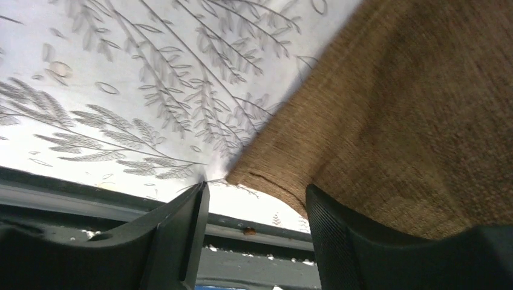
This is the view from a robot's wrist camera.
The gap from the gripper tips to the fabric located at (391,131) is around 8 centimeters.
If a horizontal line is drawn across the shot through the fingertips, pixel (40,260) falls below it.
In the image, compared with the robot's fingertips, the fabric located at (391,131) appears higher.
